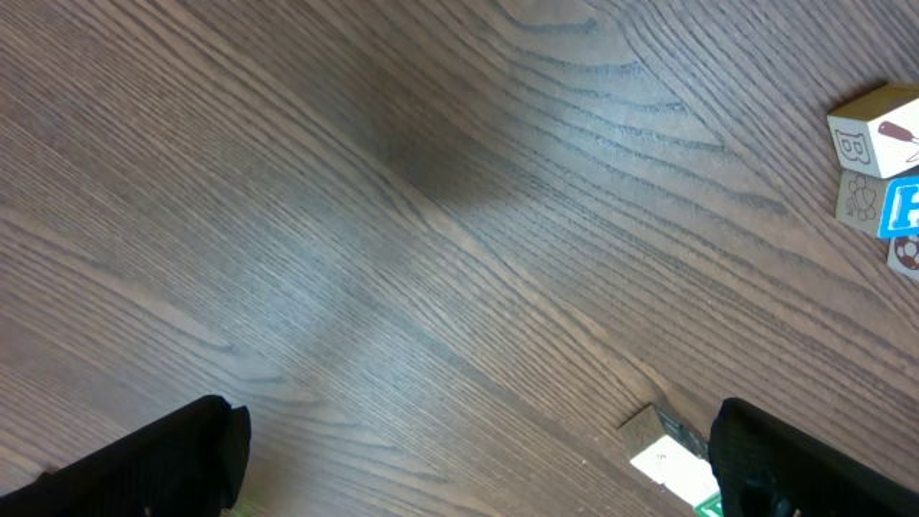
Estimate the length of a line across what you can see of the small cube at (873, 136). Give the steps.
Real span ≈ 4.0 cm
Opposite edges: (873, 92), (873, 175)
Apparent span = 175 - 92 = 83 px
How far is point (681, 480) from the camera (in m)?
0.292
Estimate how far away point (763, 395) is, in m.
0.302
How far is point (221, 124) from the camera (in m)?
0.249
